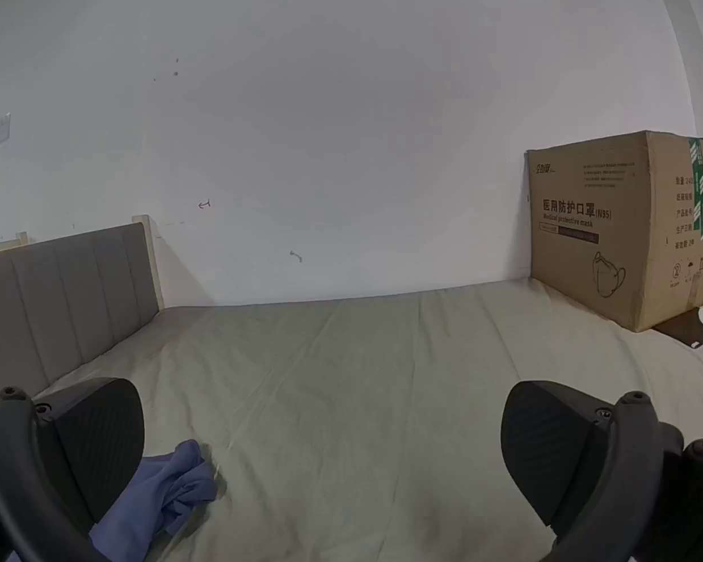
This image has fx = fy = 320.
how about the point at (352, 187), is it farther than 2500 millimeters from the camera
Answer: No
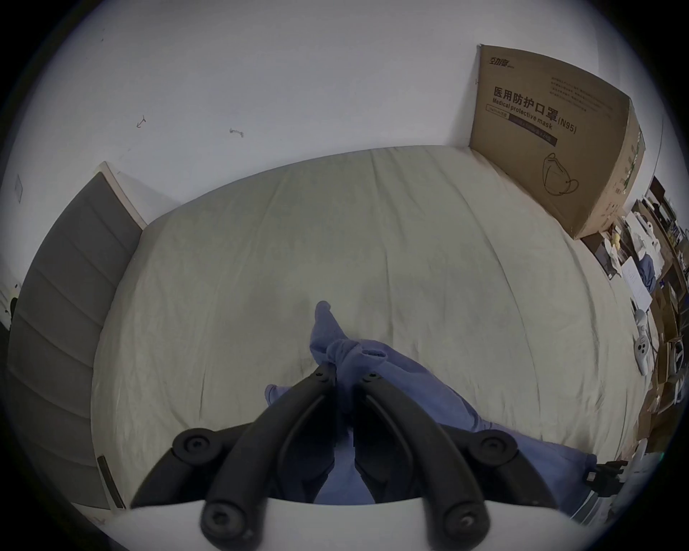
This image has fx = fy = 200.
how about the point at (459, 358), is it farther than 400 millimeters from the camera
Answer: No
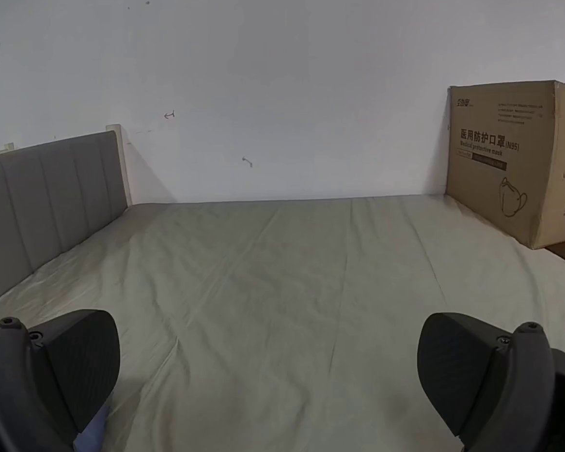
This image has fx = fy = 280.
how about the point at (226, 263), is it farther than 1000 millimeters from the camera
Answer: No
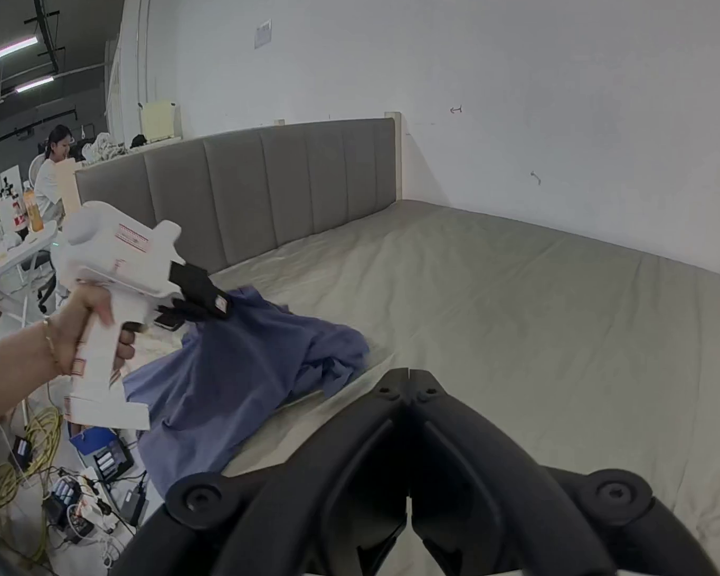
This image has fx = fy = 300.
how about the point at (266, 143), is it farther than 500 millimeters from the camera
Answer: Yes
